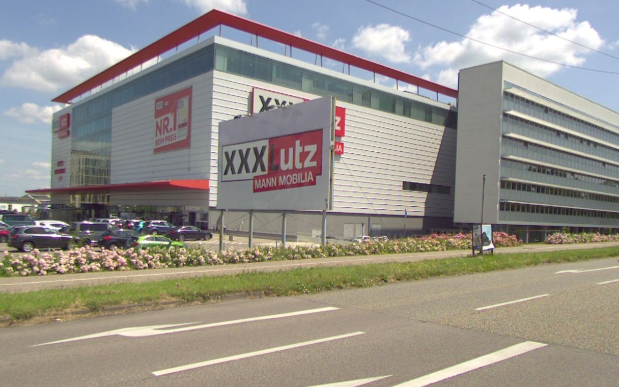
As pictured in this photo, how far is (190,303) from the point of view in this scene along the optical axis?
29.0ft

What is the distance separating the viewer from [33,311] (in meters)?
7.21

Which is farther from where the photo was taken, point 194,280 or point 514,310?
point 194,280

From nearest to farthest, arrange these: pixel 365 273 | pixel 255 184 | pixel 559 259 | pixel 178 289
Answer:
pixel 178 289 → pixel 365 273 → pixel 559 259 → pixel 255 184

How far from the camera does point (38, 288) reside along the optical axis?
8.87 meters

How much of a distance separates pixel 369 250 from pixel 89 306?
13.7m

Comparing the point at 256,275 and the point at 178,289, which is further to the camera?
the point at 256,275

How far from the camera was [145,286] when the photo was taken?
9223 millimetres

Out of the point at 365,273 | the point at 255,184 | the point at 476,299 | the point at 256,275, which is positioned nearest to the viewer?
the point at 476,299

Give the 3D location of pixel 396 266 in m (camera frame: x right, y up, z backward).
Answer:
(2.34, -1.90, -13.70)

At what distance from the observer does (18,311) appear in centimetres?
708

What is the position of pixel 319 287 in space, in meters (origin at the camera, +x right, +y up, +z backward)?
(0.21, -1.97, -10.92)

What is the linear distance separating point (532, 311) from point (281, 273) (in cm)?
542

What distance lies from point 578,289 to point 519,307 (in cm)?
314

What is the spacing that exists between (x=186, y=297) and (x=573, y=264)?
14.6 meters

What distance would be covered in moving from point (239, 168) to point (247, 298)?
14528mm

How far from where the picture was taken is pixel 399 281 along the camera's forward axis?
12.6 m

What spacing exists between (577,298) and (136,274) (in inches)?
374

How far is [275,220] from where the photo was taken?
72.0 meters

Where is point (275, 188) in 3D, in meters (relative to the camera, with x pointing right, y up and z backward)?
(-1.50, 0.20, -21.59)

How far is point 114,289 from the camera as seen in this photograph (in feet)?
28.4

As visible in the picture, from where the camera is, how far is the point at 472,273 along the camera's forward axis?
571 inches

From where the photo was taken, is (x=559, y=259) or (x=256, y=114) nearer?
(x=559, y=259)
